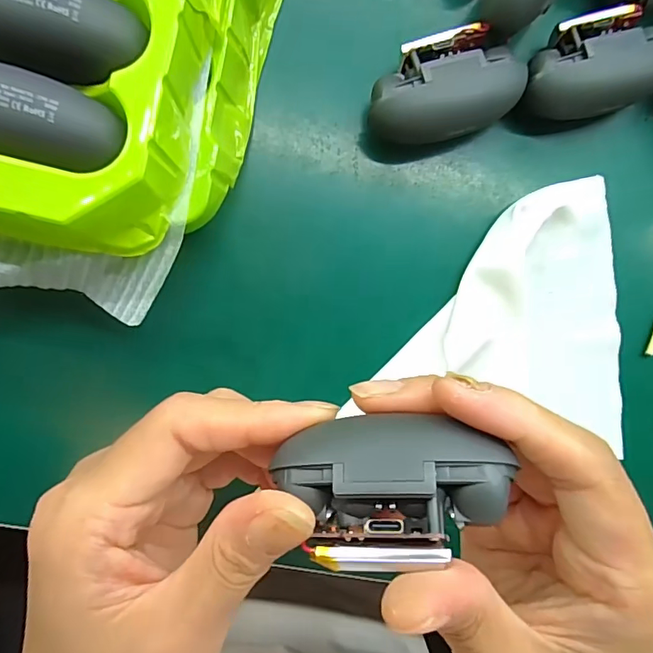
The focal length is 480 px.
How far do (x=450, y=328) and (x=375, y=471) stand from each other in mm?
108

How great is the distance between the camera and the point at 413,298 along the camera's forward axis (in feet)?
0.712

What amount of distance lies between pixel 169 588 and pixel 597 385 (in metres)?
0.198

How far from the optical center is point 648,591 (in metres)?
0.122

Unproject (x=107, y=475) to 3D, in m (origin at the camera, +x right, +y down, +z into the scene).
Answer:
(-0.061, 0.041, 0.131)

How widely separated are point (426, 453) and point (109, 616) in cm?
9.7

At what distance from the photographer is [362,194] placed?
0.701 ft

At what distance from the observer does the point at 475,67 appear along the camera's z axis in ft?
0.629

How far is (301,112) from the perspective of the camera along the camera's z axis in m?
0.211

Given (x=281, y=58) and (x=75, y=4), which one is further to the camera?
(x=281, y=58)

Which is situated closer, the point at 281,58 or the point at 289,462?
the point at 289,462

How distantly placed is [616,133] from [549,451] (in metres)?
0.181

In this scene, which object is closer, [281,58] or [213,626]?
[213,626]

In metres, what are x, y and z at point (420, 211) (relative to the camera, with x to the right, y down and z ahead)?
(0.042, -0.051, 0.217)

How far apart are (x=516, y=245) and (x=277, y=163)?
109 mm

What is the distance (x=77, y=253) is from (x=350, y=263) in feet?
0.356

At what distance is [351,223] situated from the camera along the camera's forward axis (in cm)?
21.4

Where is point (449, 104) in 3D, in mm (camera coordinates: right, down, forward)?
(48, -87, 193)

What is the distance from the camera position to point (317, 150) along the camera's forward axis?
8.33 inches

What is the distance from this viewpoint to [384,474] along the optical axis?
0.121 m

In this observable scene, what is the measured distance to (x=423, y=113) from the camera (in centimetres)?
19.1
